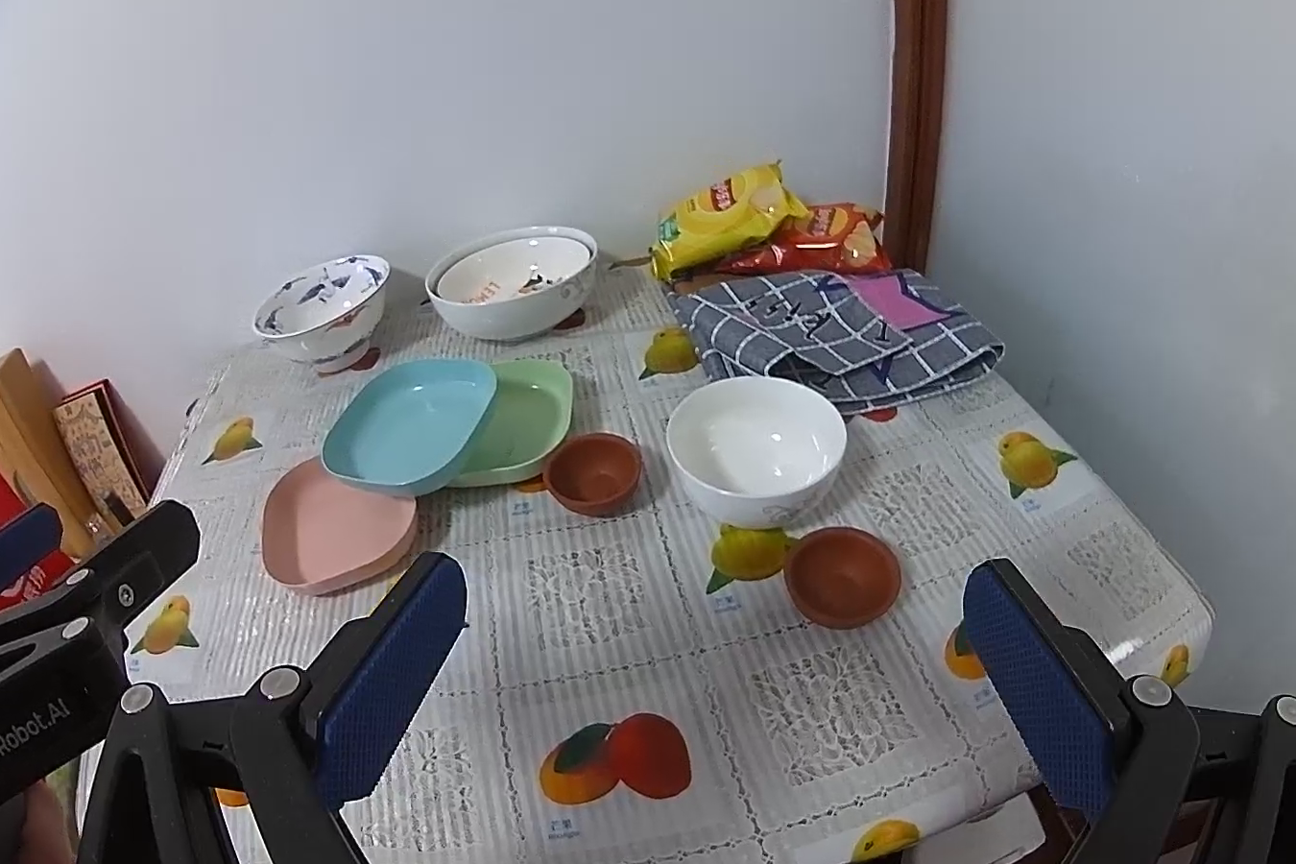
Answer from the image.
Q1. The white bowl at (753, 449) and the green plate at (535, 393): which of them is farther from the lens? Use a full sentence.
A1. Of the white bowl at (753, 449) and the green plate at (535, 393), the more remote from the camera is the green plate.

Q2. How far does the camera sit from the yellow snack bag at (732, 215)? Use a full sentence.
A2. In this image, the depth of the yellow snack bag at (732, 215) is roughly 63.0 cm.

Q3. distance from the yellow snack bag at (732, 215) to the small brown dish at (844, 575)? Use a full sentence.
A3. The real-world distance between the yellow snack bag at (732, 215) and the small brown dish at (844, 575) is approximately 42.0 cm.

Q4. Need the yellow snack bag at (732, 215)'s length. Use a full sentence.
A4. The object referred to as the yellow snack bag at (732, 215) is roughly 16.7 cm long.

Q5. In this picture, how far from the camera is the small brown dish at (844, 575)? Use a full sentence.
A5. The small brown dish at (844, 575) lies at roughly 35.2 cm from the camera.

